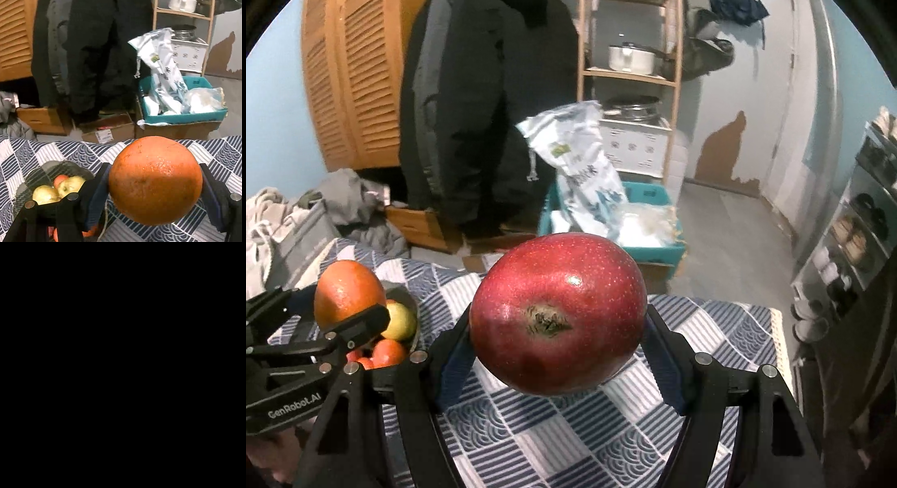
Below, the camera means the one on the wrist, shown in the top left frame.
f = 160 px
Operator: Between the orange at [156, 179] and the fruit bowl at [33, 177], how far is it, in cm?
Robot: around 41.1 centimeters
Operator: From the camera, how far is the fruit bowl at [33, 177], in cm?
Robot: around 37.1 centimeters
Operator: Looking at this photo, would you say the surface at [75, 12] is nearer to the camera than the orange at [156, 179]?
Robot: no
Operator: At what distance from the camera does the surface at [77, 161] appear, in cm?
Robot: around 40.7 centimeters
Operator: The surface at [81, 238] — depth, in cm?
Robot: around 5.2 centimeters
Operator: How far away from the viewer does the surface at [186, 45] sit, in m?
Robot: around 0.659 meters
